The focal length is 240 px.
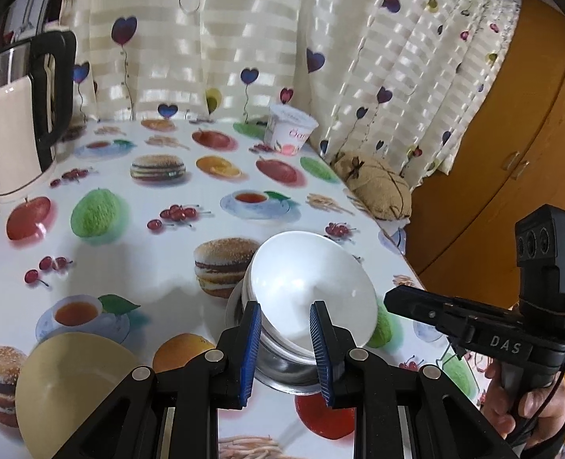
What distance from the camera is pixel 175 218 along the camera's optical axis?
0.292 meters

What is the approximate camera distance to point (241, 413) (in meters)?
0.164

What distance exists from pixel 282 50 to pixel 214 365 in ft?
2.035

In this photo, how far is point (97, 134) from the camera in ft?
1.187

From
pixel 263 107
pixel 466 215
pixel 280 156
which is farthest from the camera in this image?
pixel 466 215

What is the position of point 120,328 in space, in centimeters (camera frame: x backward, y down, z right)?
(-17.5, 8.8, -15.1)

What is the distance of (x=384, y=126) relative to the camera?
0.819 m

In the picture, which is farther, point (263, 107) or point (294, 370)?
point (263, 107)

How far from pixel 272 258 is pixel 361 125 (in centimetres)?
72.7

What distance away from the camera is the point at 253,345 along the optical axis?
9.0cm

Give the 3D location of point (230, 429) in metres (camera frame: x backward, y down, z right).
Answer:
(-0.150, 0.167, -0.045)

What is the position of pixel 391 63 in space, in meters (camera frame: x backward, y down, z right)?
(-0.530, -0.487, 0.311)

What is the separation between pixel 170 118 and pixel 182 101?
5.2cm

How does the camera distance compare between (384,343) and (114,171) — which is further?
(114,171)

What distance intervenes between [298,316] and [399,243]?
74.5 centimetres

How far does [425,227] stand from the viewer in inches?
38.91

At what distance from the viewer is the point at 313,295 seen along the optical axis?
0.205 metres

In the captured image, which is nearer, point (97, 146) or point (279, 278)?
point (279, 278)

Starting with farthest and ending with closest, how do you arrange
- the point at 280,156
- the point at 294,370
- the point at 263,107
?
the point at 263,107
the point at 280,156
the point at 294,370

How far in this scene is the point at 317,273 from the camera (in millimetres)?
212

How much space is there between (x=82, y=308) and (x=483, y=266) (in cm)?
118.7

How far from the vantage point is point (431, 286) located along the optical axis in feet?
3.200

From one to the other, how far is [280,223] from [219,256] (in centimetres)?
11.3
